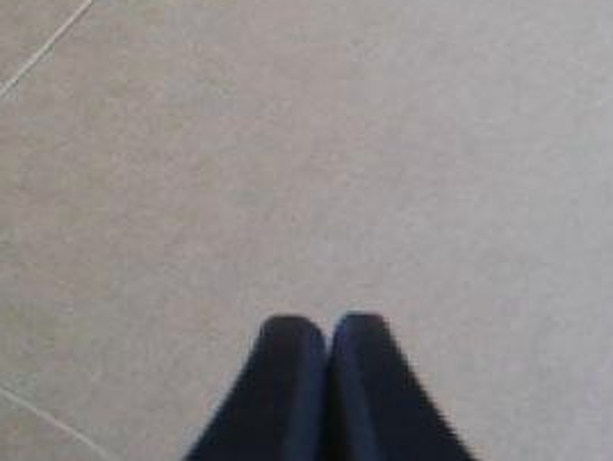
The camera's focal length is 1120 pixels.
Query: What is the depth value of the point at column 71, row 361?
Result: 0.287 m.
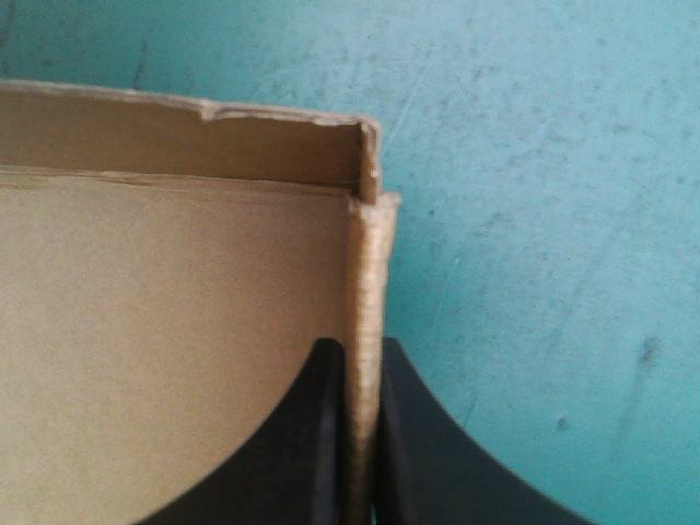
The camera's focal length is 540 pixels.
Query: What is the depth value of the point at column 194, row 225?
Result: 0.143 m.
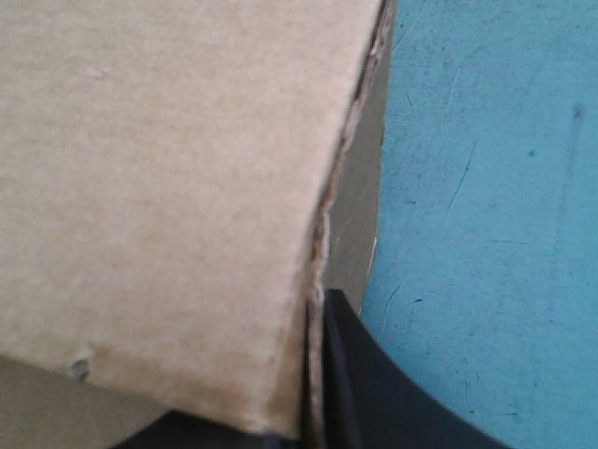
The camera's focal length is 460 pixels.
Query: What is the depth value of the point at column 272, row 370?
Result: 0.069 m.
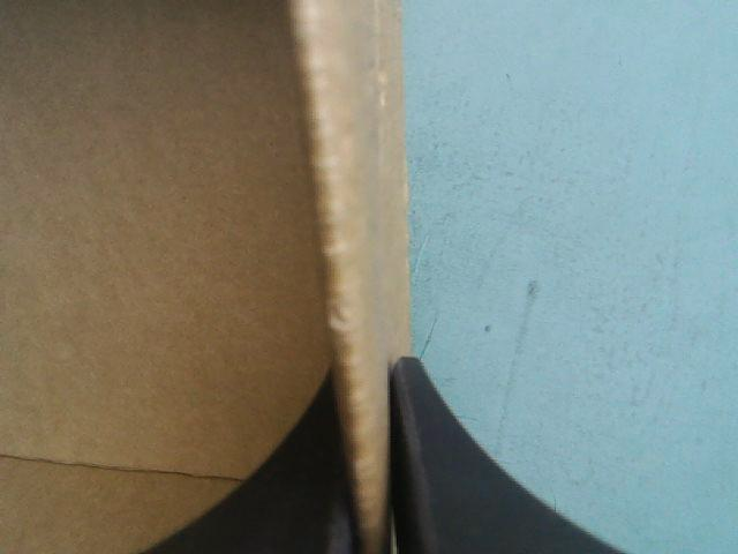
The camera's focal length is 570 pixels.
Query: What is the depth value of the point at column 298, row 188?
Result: 0.159 m.
